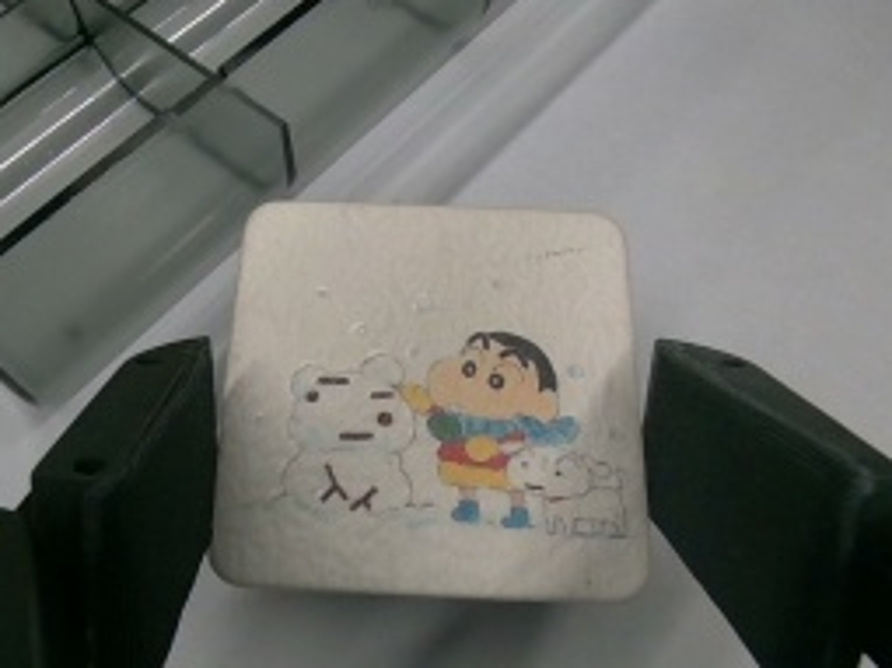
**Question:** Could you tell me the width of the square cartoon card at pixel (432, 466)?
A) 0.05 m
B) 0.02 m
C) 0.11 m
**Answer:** A)

